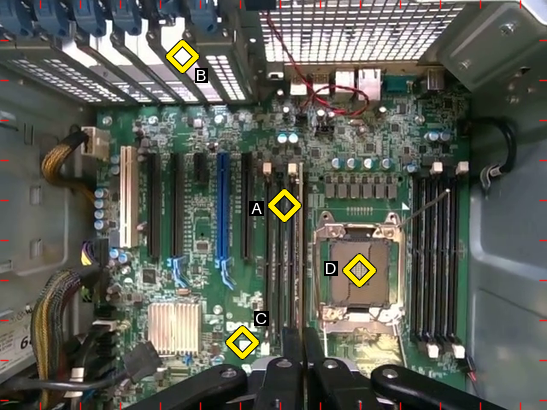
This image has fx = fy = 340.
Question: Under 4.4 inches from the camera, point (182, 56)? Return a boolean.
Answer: false

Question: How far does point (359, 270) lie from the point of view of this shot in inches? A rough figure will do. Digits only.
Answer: 11

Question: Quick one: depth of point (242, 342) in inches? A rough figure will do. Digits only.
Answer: 12

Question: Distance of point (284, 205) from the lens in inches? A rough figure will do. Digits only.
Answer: 11

